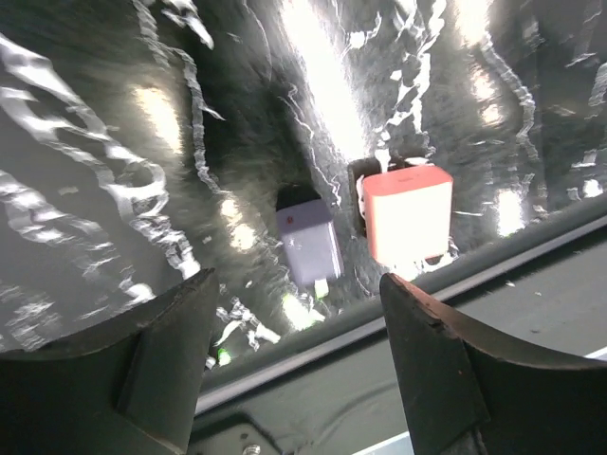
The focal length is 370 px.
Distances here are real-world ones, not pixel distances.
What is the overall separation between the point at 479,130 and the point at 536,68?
3.9 cm

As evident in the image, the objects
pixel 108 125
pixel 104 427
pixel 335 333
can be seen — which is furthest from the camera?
pixel 335 333

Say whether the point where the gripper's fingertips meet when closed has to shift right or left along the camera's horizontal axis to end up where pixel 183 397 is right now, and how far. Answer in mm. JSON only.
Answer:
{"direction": "left", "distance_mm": 34}

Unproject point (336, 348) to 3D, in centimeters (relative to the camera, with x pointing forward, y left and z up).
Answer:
(27.2, -2.3, -8.7)

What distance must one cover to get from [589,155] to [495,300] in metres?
0.112

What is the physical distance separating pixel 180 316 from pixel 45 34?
13.2cm

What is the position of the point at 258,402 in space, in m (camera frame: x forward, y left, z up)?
(0.281, 0.035, -0.131)

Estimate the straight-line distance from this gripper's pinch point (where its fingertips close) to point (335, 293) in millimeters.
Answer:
96

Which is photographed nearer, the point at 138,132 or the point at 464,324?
the point at 464,324

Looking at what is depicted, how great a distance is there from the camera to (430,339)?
0.092 meters

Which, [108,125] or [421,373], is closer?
[421,373]

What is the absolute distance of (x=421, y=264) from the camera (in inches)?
9.44

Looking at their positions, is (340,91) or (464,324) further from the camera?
(340,91)

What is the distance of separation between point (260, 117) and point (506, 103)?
0.131 metres

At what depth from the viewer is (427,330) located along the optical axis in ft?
0.310

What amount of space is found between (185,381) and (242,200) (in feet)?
0.352

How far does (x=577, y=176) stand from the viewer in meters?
0.226

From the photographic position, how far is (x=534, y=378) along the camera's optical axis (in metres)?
0.051

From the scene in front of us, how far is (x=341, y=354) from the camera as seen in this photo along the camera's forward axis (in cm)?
27.2

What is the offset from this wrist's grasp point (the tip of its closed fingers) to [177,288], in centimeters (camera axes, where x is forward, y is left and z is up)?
(-3.4, 3.8, 0.1)

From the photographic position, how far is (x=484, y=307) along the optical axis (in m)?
0.268

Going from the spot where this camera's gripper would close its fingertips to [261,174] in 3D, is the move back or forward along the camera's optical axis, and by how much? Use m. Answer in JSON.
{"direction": "forward", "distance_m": 0.043}

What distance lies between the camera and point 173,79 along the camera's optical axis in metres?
0.163

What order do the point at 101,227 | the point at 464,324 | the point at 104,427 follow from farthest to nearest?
the point at 101,227
the point at 464,324
the point at 104,427

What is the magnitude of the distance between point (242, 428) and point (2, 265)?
206 mm

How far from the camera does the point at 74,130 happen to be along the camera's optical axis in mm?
167

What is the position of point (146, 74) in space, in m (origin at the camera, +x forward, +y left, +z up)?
(0.160, 0.069, 0.069)
